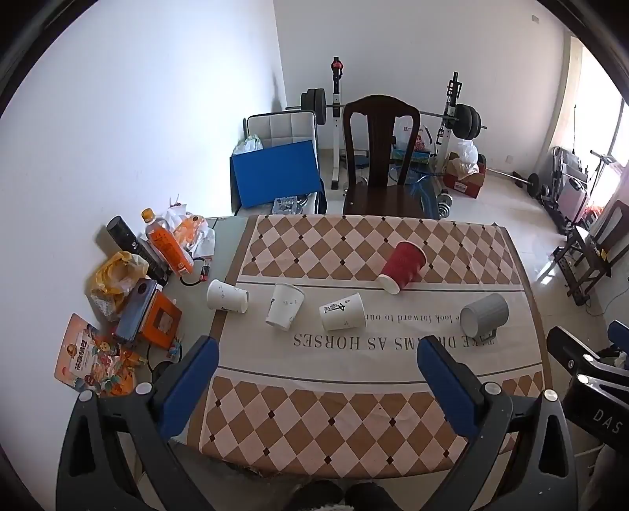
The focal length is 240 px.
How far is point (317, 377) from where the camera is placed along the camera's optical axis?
466mm

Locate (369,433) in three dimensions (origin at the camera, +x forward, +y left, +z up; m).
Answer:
(0.385, -0.105, -0.331)

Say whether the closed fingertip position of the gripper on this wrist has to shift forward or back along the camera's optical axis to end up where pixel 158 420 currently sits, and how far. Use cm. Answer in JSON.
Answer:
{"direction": "back", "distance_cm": 7.2}

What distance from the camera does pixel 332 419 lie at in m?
0.41

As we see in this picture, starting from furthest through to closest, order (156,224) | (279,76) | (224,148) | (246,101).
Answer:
(279,76)
(246,101)
(224,148)
(156,224)

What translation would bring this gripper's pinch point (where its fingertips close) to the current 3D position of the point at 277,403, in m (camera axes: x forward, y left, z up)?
(0.305, 0.081, -0.250)

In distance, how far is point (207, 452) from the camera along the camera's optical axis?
36.0 centimetres

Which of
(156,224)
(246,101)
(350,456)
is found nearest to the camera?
(350,456)

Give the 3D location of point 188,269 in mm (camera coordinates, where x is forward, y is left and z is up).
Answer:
(627, 371, -11)

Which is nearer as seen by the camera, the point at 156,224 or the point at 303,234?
the point at 156,224

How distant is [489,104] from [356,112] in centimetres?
178.0

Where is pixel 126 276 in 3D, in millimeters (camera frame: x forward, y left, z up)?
(466, 478, -26)

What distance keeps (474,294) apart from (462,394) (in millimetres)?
604

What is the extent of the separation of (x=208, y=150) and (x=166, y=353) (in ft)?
2.74

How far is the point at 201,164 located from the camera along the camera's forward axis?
867 mm

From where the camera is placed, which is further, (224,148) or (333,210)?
(333,210)

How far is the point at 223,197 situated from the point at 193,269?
1.913 ft

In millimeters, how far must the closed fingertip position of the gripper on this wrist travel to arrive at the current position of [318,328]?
418

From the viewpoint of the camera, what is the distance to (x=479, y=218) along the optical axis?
5.695ft

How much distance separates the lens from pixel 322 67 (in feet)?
5.37

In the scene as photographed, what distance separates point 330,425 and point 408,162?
1345 mm

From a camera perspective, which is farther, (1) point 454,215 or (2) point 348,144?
(1) point 454,215

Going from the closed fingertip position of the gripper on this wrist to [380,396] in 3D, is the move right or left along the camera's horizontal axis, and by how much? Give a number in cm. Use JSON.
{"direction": "right", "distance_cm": 13.1}

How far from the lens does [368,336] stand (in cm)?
51.3

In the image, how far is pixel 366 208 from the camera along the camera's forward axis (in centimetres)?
126.5

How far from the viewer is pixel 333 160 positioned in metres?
2.33

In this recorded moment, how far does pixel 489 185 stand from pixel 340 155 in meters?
1.70
